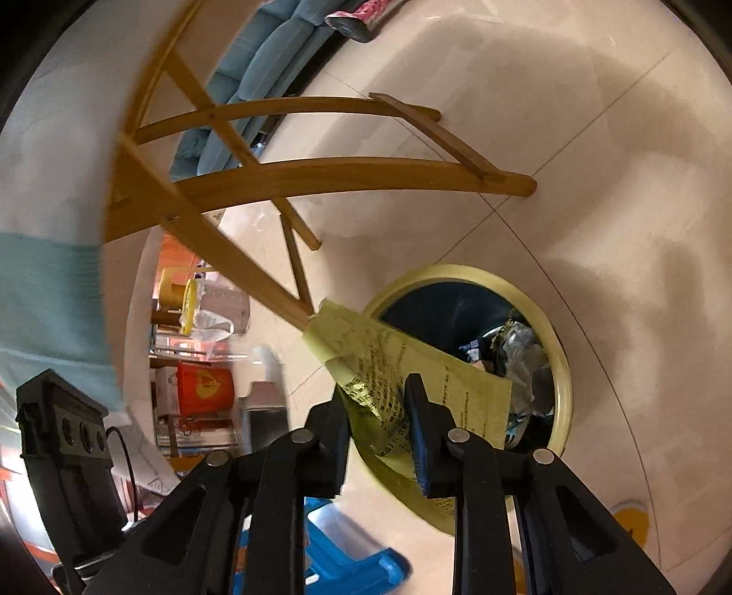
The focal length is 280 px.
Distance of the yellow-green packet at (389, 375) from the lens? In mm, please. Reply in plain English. That's 116 millimetres.
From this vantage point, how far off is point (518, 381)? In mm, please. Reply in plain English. I'd estimate 284 millimetres.
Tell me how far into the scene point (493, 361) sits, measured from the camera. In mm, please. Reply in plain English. Somewhere near 364 millimetres.
